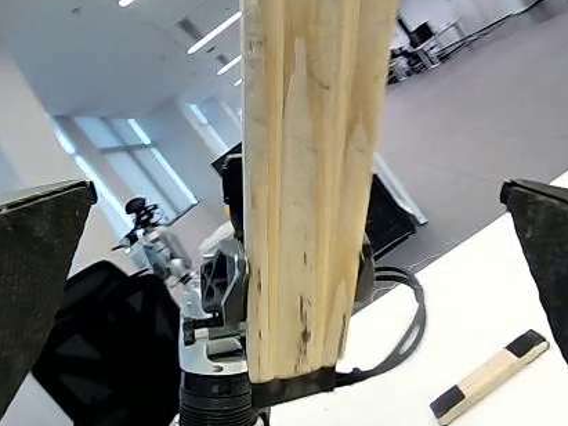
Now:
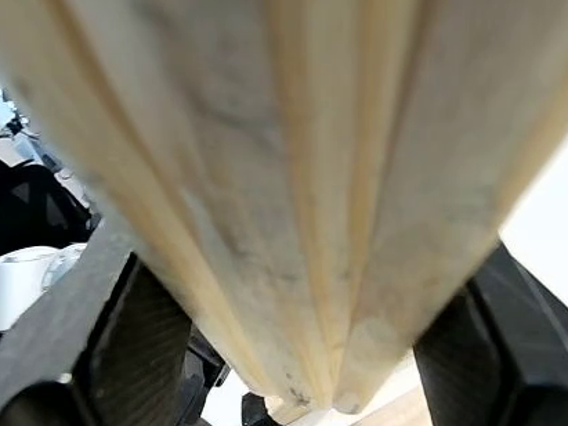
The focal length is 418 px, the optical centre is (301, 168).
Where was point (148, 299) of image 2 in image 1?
on the gripper
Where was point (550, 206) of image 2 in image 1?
out of view
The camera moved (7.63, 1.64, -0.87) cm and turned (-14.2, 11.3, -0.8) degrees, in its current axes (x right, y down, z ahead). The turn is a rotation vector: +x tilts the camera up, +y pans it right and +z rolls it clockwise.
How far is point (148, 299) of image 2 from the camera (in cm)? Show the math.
Same point in image 1: it moves with the camera, so can't triangulate
Estimated depth ≈ 6.5 cm
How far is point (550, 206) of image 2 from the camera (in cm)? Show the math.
Same point in image 1: out of view, so can't triangulate
Estimated depth ≈ 35.9 cm
